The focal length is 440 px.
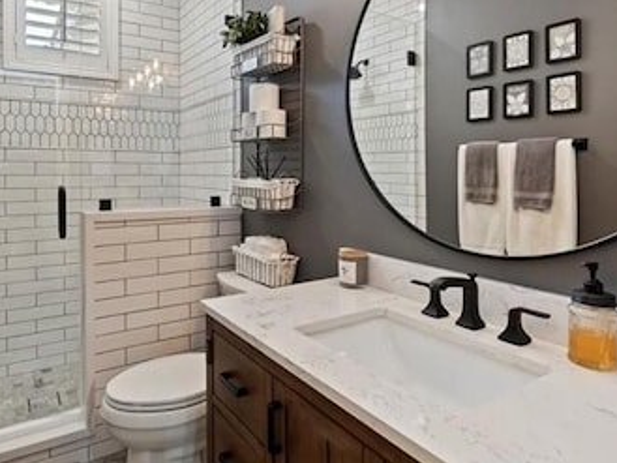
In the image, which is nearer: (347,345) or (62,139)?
(347,345)

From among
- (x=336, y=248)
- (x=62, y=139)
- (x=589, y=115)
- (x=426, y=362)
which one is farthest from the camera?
(x=62, y=139)

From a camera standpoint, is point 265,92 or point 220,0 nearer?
point 265,92

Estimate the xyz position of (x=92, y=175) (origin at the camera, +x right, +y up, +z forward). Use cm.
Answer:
(-125, 33, 237)

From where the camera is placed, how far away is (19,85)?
85.7 inches

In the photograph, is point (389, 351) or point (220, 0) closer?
point (389, 351)

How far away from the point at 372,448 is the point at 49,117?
231 centimetres

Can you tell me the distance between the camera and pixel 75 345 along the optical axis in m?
2.20

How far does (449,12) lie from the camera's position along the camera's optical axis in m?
1.32

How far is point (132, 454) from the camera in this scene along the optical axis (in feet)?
5.66

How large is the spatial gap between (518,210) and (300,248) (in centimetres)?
97

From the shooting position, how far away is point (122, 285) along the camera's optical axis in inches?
78.0

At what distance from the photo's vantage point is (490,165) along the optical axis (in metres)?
1.29

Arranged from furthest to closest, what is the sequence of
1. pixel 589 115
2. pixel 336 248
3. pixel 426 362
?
pixel 336 248
pixel 426 362
pixel 589 115

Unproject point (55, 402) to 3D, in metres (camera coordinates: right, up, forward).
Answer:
(-1.28, -0.84, 2.18)

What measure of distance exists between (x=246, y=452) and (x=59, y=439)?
1155 millimetres

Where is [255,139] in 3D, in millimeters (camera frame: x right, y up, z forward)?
(-259, 441, 2021)

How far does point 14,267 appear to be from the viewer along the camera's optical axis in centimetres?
238

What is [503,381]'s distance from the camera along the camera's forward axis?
1147mm

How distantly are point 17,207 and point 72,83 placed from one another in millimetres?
772

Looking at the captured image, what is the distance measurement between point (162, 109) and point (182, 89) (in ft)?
0.68

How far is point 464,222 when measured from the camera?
53.4 inches

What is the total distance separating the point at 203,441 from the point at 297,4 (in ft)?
6.08
